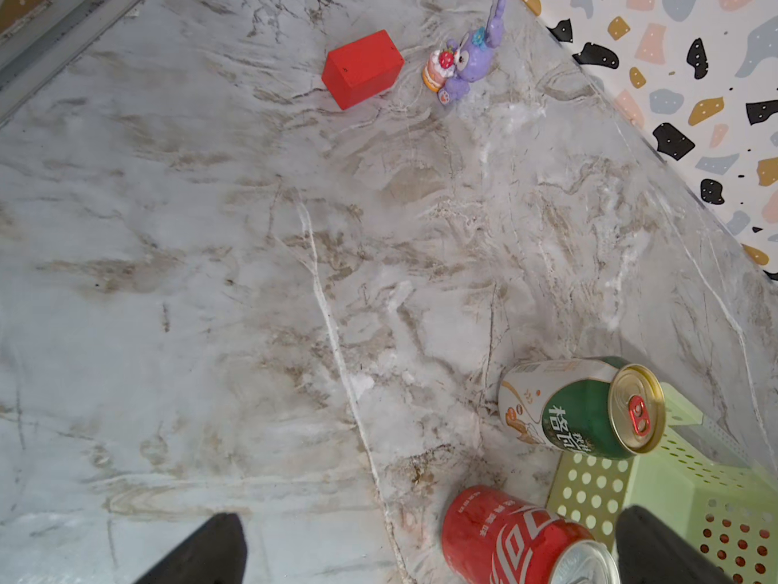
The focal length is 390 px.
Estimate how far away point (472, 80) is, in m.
0.330
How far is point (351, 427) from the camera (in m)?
0.277
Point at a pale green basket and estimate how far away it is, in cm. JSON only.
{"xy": [719, 500], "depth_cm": 38.7}
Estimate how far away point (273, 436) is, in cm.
25.5
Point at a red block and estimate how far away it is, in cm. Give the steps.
Location: (364, 63)
Edges: (326, 86), (397, 51)
Apparent size = sqrt((397 - 326)**2 + (86 - 51)**2) = 79 px
Physical size ~ 6.3 cm
Depth = focal length * physical size / apparent size = 390 * 6.3 / 79 = 31.1 cm
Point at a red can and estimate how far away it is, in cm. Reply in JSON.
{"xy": [529, 557], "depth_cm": 21.2}
